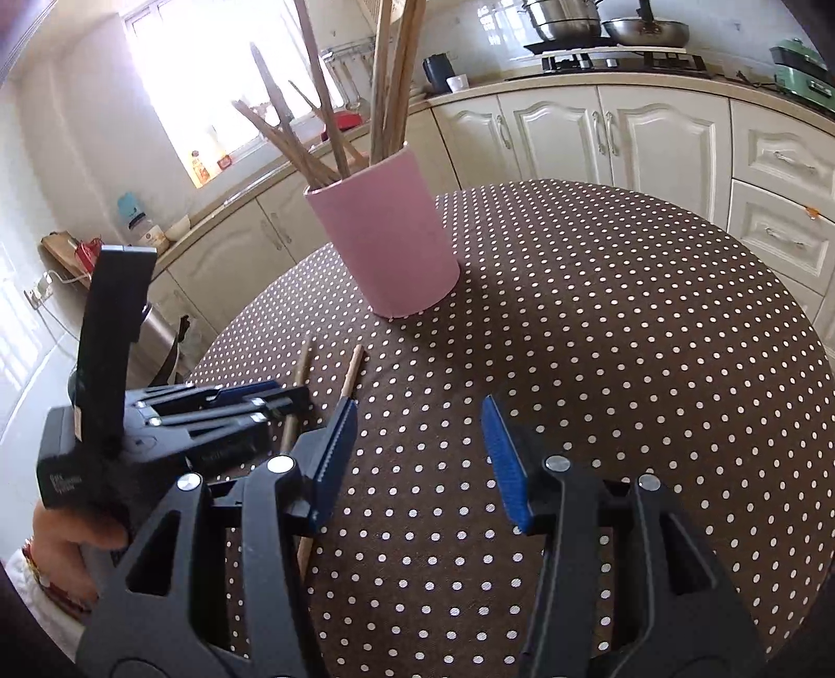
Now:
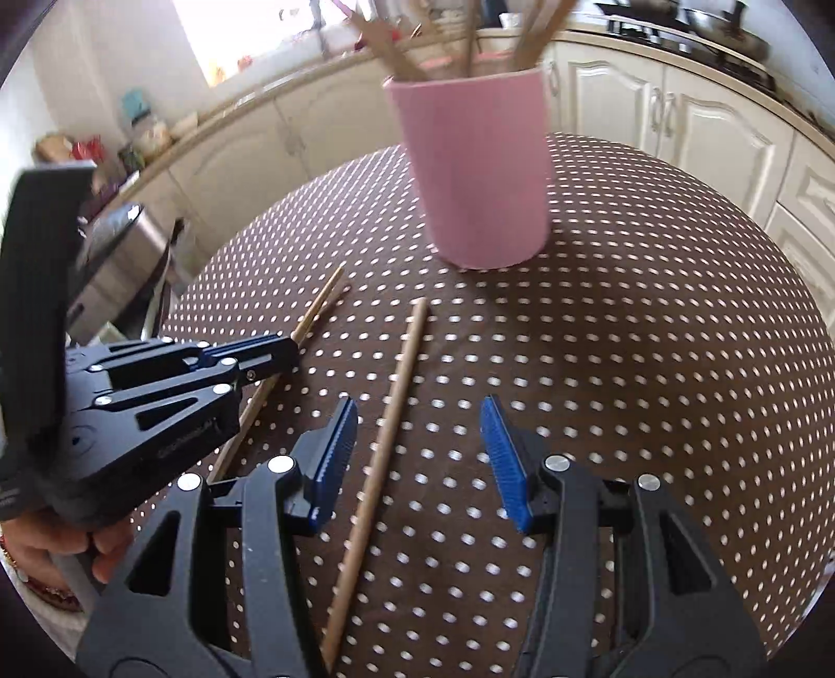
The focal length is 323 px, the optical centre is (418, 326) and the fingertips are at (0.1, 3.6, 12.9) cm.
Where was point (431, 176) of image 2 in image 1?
[347, 254]
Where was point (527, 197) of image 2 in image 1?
[428, 250]
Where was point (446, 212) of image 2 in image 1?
[369, 278]
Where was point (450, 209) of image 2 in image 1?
[372, 275]
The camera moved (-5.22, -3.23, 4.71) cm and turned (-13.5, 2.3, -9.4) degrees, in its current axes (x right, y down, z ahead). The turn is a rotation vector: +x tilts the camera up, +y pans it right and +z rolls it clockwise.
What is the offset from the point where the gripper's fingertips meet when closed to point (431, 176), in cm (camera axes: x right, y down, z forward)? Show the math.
In image 1: (347, 254)
Lens distortion: small
Corrected for the turn = (347, 254) rotated by (13.5, -2.3, 9.4) degrees = (347, 154)
Disparity in x = 347 − 431 = -84 px
Pixels from centre = 347 − 418 = -71 px
Depth = (focal length × move right − pixels from centre × move ahead) ÷ disparity = (323 × (-5.22) − (-71) × 4.71) ÷ (-84) = (-1686.06 − (-334.41)) ÷ (-84) = -1351.65 ÷ (-84) = 16.1 cm
Right of the camera ≈ 0.7 cm
Down from the camera ≈ -8.1 cm
From the fingertips = (right, down, depth) − fingertips = (0.7, -8.1, 16.1) − (0.1, 3.6, 12.9) = (0.6, -11.7, 3.2) cm
Between the fingers? no
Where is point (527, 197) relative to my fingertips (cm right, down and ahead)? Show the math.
In image 1: (428, 250)
Lens distortion: too large to triangulate
Depth ≈ 14.9 cm
Right of the camera ≈ 5.6 cm
Down from the camera ≈ -6.6 cm
From the fingertips = (right, down, depth) − fingertips = (5.6, -6.6, 14.9) − (0.1, 3.6, 12.9) = (5.5, -10.2, 2.0) cm
Between the fingers? no
